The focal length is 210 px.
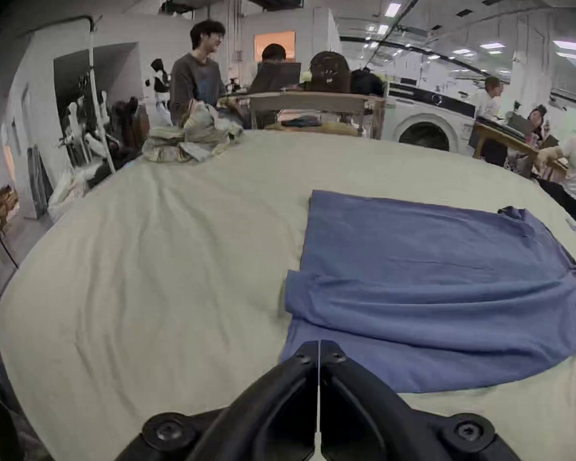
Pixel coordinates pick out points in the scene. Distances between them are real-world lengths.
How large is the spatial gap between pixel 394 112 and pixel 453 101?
0.386m

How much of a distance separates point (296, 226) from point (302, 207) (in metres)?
0.052

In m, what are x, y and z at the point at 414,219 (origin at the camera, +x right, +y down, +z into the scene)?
(0.205, -0.021, 0.310)

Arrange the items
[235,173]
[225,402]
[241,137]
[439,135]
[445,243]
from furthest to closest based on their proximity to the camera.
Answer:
1. [439,135]
2. [241,137]
3. [235,173]
4. [445,243]
5. [225,402]

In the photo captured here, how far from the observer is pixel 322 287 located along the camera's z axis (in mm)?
225

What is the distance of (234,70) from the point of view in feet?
14.972

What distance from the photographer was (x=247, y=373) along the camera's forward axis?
159 millimetres

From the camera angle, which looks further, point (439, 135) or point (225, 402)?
point (439, 135)

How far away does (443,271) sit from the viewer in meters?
0.224

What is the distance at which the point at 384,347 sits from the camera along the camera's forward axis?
16.4 cm

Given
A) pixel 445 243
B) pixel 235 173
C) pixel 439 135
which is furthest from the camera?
pixel 439 135

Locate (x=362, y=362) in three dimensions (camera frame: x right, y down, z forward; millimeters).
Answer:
(62, 115, 155)

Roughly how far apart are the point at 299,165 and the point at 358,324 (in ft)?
1.362

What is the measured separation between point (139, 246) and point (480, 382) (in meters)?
0.473

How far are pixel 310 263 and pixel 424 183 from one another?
380 millimetres

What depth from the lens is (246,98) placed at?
1.115m

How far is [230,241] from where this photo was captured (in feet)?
0.964

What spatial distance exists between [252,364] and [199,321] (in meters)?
0.074

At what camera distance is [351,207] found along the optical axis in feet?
1.123

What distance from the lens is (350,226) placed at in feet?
1.000

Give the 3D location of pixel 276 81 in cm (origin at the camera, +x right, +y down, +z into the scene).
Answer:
(-10.9, -100.4, 124.6)

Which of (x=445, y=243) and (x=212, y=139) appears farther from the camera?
(x=212, y=139)

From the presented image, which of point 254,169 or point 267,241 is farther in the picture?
point 254,169
